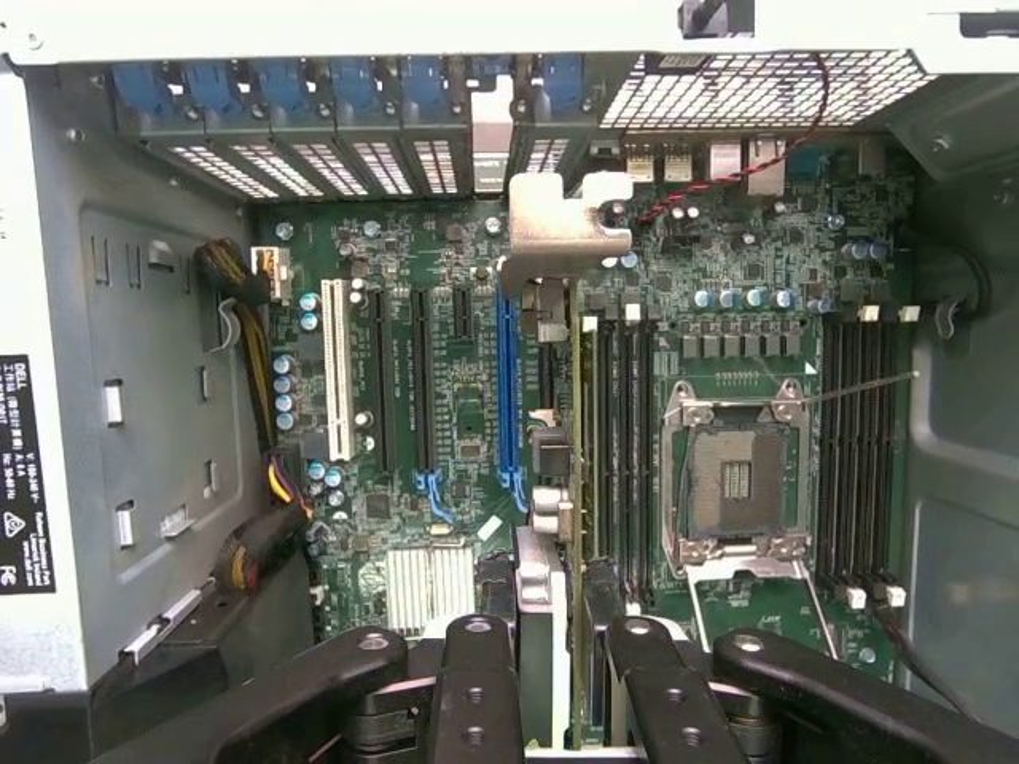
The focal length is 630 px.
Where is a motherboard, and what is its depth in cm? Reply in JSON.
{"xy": [430, 405], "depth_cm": 30.7}
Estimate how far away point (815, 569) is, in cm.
32.4
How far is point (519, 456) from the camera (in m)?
0.312
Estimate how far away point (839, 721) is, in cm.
8.8
